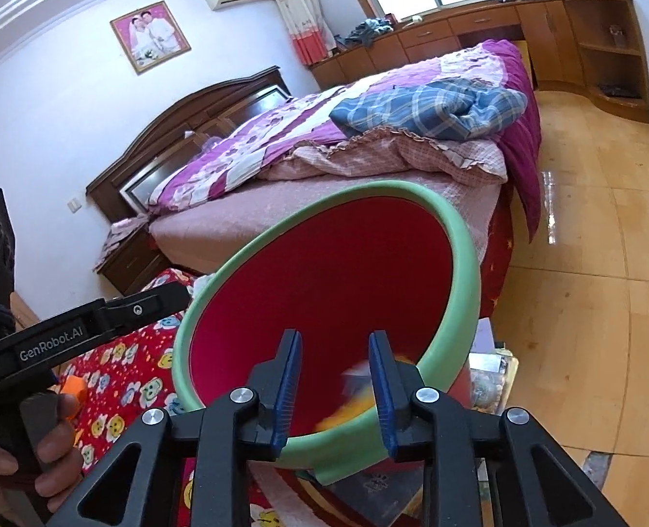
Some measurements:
Measured from the camera, the point at (394, 78) is 52.0 in away.
The camera sees the point at (186, 441) at a depth of 2.5 in.
Between the point at (186, 441) and the point at (280, 504), the distance is 6.1 in.
A straight line from the point at (394, 78) to the point at (183, 49) would be 75.3 in long.
From the lens, the point at (182, 259) is about 59.2 in away.
